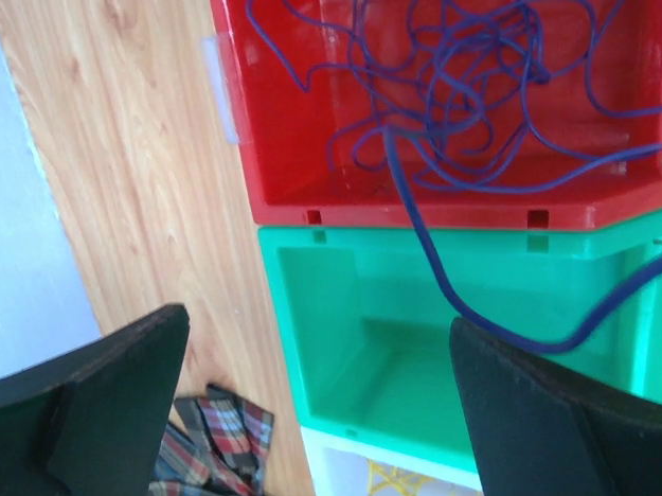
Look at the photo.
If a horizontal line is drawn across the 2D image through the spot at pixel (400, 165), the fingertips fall below it.
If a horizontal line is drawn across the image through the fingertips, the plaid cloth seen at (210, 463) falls below it.
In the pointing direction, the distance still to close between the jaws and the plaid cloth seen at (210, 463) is 5.3 cm.
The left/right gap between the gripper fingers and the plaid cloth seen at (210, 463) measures 11.1 cm left.
